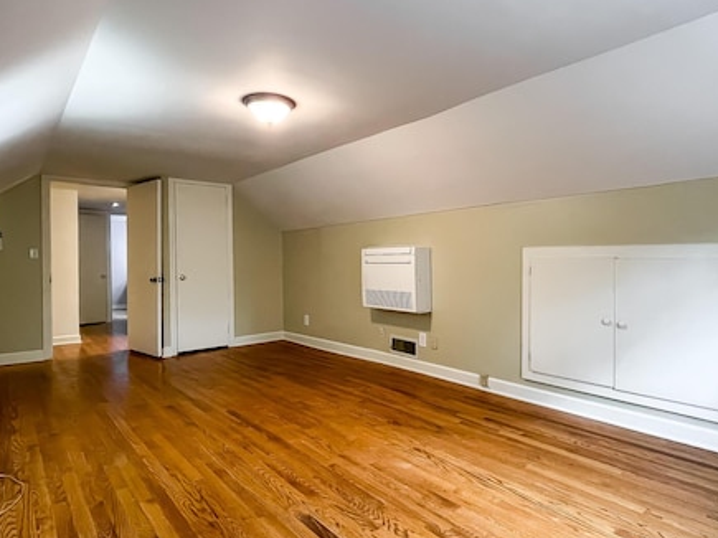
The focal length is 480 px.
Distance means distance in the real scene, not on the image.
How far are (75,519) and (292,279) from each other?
4339mm

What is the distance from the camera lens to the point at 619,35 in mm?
2014

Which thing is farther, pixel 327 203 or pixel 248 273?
pixel 248 273

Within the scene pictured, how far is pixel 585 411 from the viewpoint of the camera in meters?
3.22

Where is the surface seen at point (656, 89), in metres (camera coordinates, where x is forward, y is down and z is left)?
(2.28, -0.89, -1.48)

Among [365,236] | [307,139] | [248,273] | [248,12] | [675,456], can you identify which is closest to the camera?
[248,12]

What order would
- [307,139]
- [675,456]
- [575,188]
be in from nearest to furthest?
[675,456] < [575,188] < [307,139]

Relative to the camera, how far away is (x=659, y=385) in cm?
282

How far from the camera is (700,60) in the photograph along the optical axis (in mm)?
2045

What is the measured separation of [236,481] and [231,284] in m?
3.78

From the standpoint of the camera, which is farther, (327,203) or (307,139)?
(327,203)

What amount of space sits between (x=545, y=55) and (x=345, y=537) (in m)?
2.31

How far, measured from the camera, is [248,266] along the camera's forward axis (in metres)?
6.17

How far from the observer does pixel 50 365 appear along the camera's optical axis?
5.09 metres

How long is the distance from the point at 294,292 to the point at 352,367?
177cm

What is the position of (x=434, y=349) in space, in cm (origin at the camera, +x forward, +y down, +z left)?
(440, 74, -71)

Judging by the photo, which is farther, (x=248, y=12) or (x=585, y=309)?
(x=585, y=309)

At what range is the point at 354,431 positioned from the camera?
10.0 feet

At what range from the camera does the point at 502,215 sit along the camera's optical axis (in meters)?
3.76

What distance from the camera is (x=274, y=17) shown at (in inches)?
75.4

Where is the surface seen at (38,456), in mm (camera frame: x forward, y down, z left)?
(2742, 1036, 1767)

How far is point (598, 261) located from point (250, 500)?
2558 millimetres

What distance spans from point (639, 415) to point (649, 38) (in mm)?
2208
